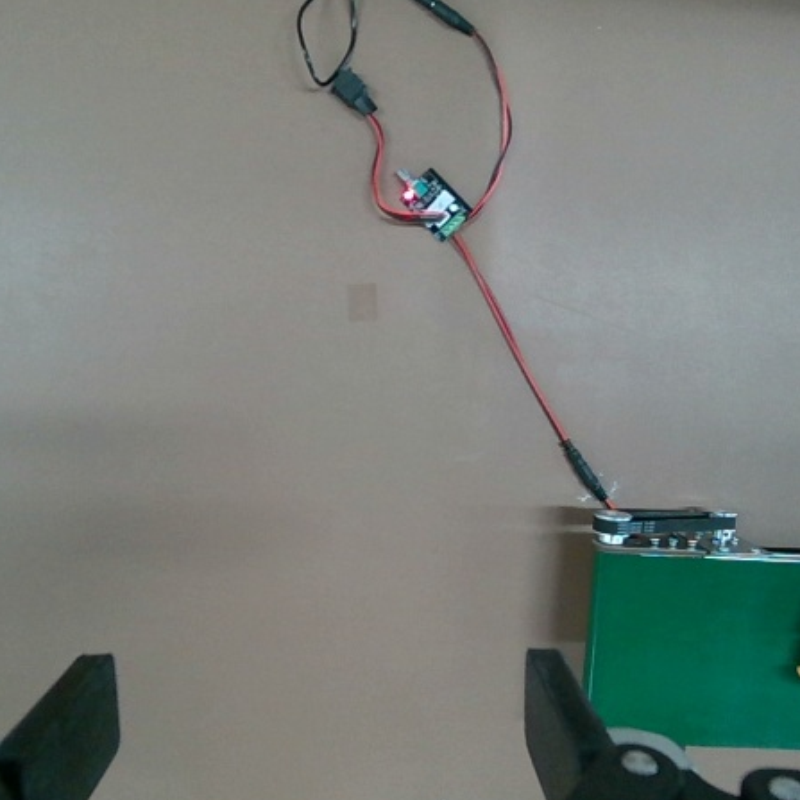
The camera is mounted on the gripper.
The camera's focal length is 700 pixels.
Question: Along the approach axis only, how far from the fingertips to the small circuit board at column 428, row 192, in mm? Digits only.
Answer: 398

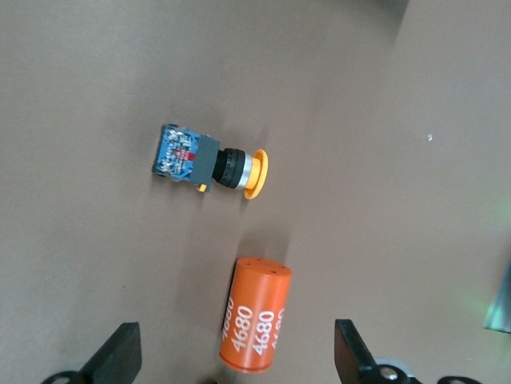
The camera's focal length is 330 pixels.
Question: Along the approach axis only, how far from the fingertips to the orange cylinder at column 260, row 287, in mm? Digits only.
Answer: 84

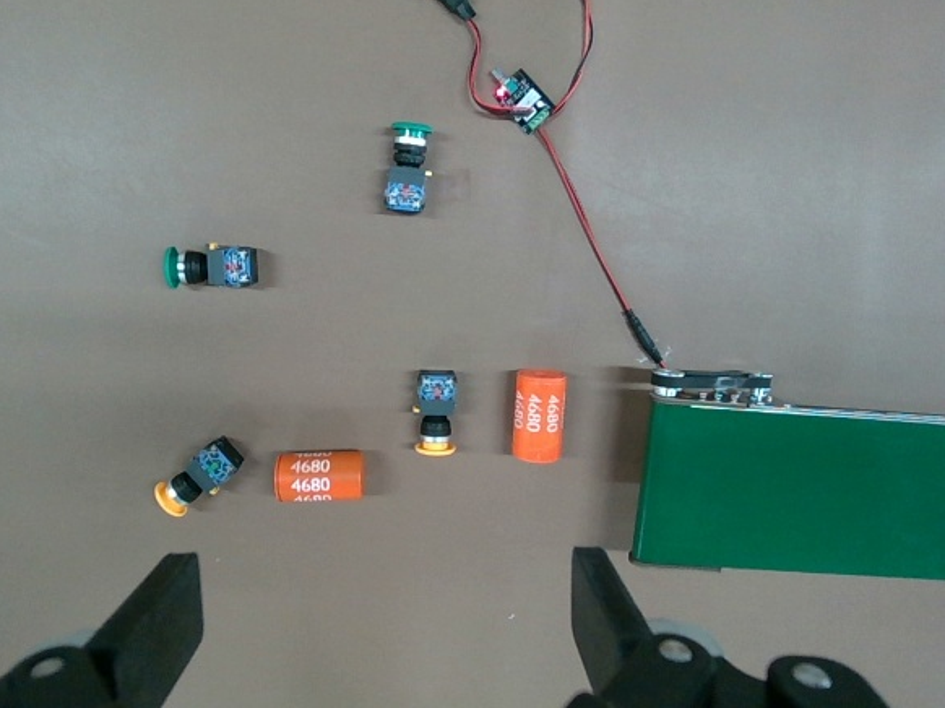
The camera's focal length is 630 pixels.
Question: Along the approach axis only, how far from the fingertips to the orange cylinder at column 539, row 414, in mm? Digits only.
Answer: 407

